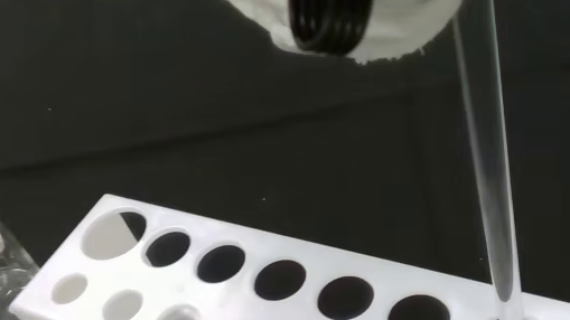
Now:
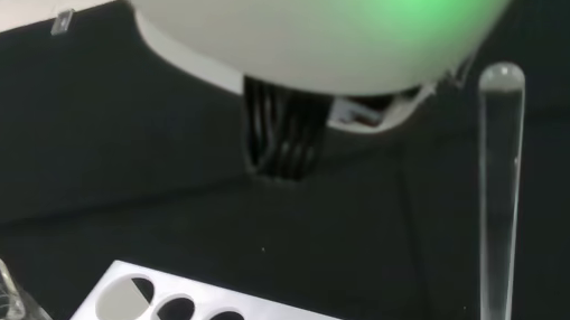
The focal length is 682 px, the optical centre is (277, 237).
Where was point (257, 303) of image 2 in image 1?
[259, 236]
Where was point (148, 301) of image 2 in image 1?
[138, 238]
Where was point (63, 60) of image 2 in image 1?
[57, 13]
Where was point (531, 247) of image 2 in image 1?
[554, 197]
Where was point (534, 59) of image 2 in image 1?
[557, 9]
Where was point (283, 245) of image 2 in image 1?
[286, 196]
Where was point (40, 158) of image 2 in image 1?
[30, 109]
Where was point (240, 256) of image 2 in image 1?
[239, 207]
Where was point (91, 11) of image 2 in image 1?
out of view
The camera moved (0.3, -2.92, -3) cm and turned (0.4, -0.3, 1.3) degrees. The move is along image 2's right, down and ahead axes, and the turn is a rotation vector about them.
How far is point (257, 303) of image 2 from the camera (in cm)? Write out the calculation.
Same point in image 1: (259, 236)
Lens distortion: small
Without the rotation = (259, 236) rotated by (-0.4, 0.3, -1.3) degrees = (263, 241)
Disparity in y = 241 − 303 = -62 px
Pixels from centre = 241 − 237 = 4 px
Depth = (focal length × move down − pixels from centre × move ahead) ÷ disparity = (682 × (-2.92) − 4 × (-3)) ÷ (-62) = (-1991.44 − (-12)) ÷ (-62) = -1979.44 ÷ (-62) = 31.9 cm
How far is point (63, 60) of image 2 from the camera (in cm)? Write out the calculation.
Same point in image 1: (57, 13)
Lens distortion: small
Without the rotation = (57, 13) rotated by (-0.4, 0.3, -1.3) degrees = (56, 24)
Disparity in y = 24 − 60 = -36 px
Pixels from centre = 24 − 237 = -213 px
Depth = (focal length × move down − pixels from centre × move ahead) ÷ disparity = (682 × (-2.92) − (-213) × (-3)) ÷ (-36) = (-1991.44 − 639) ÷ (-36) = -2630.44 ÷ (-36) = 73.1 cm
